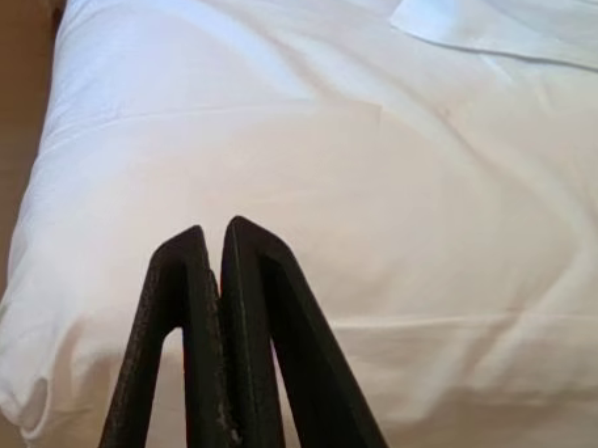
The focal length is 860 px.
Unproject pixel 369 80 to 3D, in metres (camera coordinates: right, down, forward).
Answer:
(0.039, -0.088, 0.548)

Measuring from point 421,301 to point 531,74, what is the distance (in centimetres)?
20.6

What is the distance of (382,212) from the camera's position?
0.468 m

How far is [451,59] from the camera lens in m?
0.579

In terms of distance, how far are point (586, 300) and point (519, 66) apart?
0.626ft

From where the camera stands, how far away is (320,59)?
56.5 cm

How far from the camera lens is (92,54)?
23.50 inches

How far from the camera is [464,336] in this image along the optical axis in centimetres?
44.1

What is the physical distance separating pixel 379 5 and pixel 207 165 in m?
0.221

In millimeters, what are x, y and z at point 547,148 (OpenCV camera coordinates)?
(135, -41, 511)

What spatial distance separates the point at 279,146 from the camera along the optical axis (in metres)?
0.497

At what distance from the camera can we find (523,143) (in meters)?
0.513

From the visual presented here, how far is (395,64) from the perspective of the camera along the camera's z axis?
56.6 centimetres

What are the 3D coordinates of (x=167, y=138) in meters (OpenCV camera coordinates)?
(-0.080, -0.051, 0.502)

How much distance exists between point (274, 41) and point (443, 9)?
117 mm

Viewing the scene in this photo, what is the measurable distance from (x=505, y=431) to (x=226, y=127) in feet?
0.748

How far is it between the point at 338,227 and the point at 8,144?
44.39 inches

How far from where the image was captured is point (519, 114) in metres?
0.536
